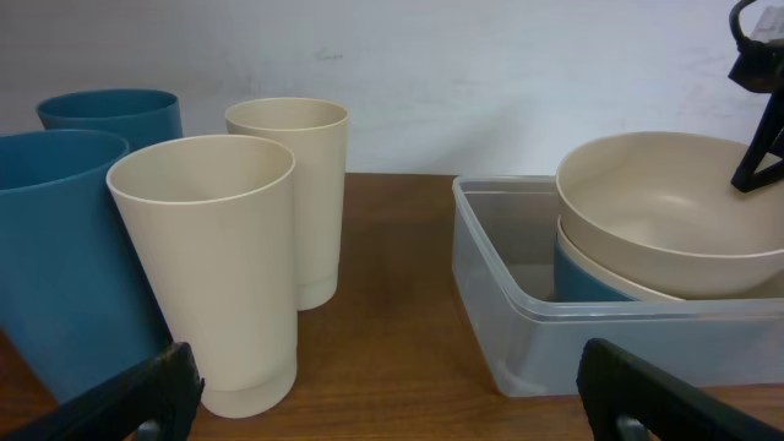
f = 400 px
the container at (712, 341) L/R of the jaws = right
the container at (712, 341) along-axis distance ahead of gripper = 128 mm
